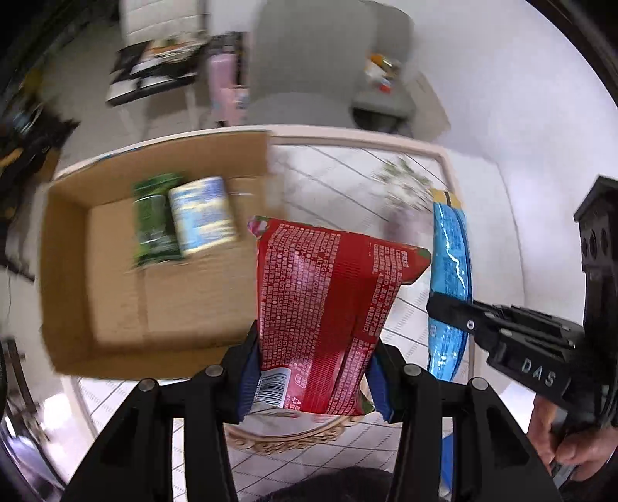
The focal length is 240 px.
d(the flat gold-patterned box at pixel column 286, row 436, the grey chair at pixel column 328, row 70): 1.01 metres
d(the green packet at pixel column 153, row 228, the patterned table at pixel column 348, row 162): 0.33 metres
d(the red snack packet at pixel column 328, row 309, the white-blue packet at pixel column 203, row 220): 0.24 metres
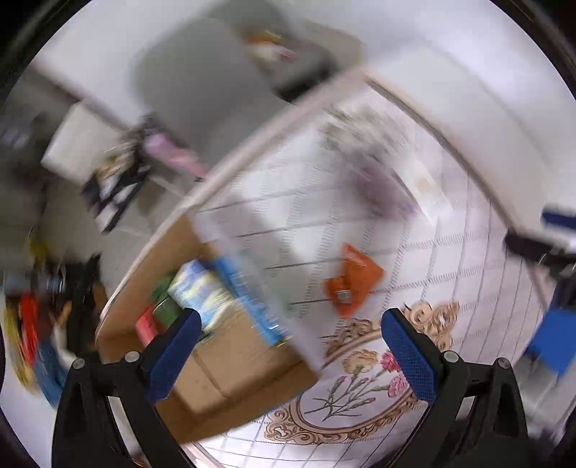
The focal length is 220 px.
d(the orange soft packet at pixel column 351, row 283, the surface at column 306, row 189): 0.16 metres
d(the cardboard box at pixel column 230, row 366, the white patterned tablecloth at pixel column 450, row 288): 0.39 metres
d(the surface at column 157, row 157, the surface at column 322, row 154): 0.88 metres
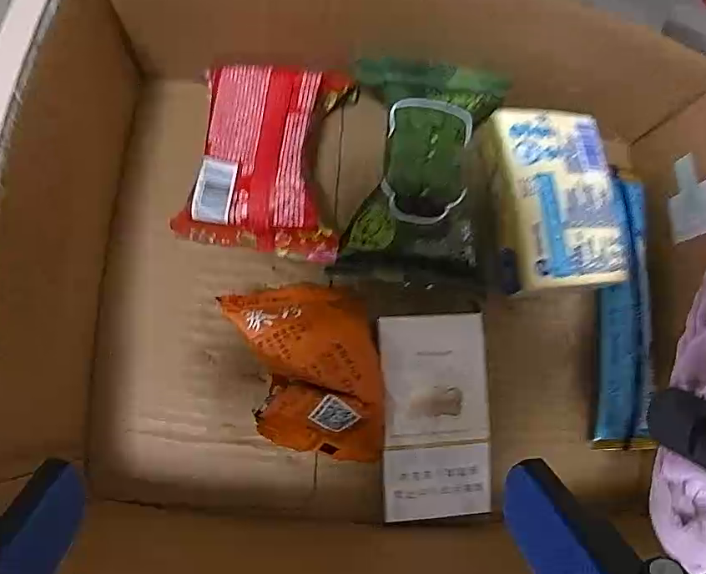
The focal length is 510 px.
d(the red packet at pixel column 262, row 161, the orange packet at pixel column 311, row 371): 0.10 metres
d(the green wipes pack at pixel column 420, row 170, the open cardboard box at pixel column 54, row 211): 0.17 metres
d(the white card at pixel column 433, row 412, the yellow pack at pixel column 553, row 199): 0.12 metres
